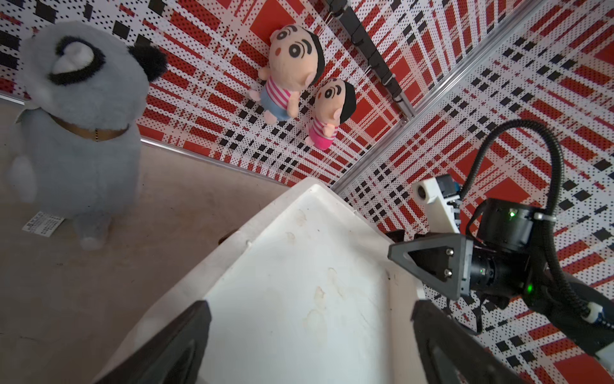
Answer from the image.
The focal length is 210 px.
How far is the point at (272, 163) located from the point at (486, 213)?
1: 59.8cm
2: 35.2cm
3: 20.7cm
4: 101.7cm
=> 1
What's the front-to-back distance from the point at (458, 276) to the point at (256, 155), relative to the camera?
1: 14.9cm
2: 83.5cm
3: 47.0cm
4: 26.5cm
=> 3
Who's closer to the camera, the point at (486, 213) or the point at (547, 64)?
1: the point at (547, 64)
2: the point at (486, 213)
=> 2
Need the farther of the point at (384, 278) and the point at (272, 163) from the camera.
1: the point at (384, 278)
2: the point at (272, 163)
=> 2
